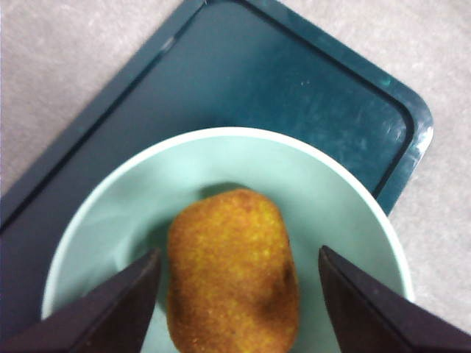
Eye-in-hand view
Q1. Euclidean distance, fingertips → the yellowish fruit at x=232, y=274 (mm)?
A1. 8 millimetres

